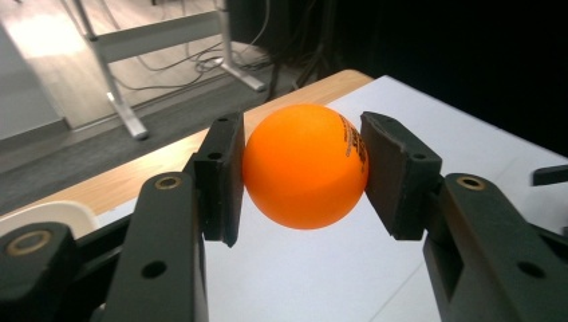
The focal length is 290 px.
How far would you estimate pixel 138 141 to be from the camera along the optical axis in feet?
4.99

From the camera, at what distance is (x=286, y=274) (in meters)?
0.32

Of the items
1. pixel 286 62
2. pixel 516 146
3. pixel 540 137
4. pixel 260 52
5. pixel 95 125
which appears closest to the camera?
pixel 516 146

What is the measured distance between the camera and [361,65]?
1635 millimetres

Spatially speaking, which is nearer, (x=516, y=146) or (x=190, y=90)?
(x=516, y=146)

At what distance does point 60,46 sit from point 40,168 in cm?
155.7

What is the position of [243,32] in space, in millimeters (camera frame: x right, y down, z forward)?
(-283, -891, 2013)

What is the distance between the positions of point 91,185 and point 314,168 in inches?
17.95

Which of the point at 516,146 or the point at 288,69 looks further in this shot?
the point at 288,69

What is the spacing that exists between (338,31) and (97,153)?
4.653 ft

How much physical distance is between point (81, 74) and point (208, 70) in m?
0.88

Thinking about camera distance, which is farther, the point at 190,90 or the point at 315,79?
the point at 190,90

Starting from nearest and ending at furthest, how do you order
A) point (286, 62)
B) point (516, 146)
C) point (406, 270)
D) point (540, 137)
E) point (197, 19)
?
1. point (406, 270)
2. point (516, 146)
3. point (540, 137)
4. point (197, 19)
5. point (286, 62)

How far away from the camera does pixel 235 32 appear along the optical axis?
2.04 metres

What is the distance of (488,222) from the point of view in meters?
0.06

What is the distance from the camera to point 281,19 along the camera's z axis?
5.986 ft

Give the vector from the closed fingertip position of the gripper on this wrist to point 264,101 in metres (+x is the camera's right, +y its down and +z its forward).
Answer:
(-0.125, -0.369, 1.709)

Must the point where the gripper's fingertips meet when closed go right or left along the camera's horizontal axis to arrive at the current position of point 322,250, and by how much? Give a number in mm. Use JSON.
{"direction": "right", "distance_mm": 40}

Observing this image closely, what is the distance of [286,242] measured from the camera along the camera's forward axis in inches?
13.73

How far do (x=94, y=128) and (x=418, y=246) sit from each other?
5.743 ft

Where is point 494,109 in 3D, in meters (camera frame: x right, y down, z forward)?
(0.836, -0.206, 1.141)

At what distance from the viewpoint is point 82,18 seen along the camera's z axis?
4.539 ft

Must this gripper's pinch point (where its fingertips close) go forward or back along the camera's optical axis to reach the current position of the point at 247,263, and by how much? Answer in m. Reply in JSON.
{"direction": "forward", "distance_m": 0.219}

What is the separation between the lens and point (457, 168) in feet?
1.50

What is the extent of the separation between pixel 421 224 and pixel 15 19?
12.997 feet

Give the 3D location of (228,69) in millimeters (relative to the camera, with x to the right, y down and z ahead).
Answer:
(-396, -656, 2069)

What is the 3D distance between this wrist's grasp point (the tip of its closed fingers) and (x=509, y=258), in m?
0.07
